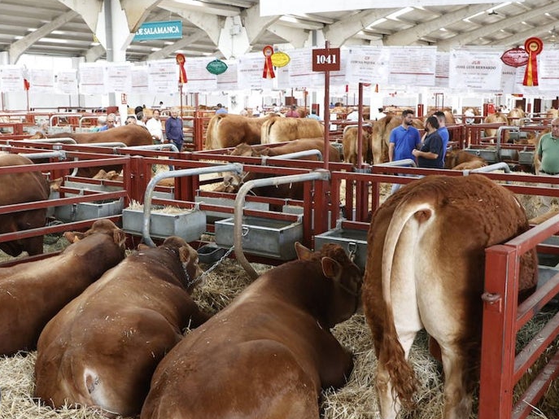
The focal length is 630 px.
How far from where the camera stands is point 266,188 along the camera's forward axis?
8120mm

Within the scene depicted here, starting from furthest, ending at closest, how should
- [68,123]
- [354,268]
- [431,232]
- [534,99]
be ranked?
[534,99] > [68,123] > [354,268] > [431,232]

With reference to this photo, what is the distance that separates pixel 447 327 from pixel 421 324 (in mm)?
130

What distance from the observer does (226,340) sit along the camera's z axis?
3245 mm

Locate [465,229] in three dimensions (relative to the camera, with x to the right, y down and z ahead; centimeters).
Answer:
(83, 9, 280)

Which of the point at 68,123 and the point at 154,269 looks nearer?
the point at 154,269

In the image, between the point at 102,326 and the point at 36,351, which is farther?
the point at 36,351

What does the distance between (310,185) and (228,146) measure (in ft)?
26.7

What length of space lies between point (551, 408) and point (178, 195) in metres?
4.56

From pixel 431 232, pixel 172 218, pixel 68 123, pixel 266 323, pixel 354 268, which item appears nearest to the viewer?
pixel 431 232

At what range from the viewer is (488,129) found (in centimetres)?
1932

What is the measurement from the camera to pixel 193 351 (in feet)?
10.5

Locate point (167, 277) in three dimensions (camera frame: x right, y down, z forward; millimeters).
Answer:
(-831, 498, 4650)

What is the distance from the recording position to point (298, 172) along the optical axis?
604cm

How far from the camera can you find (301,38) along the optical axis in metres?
27.4

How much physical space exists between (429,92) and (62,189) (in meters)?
24.5

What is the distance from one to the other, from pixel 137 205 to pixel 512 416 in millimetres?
4354

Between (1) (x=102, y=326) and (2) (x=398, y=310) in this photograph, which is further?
(1) (x=102, y=326)

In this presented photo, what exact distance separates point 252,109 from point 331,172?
64.5 ft

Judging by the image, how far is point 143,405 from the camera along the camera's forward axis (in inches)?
128

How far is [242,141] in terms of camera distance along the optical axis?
13.3 meters

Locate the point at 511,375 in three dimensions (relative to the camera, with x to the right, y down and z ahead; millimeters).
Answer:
(946, 676, 2580)

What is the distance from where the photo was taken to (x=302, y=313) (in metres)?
3.90
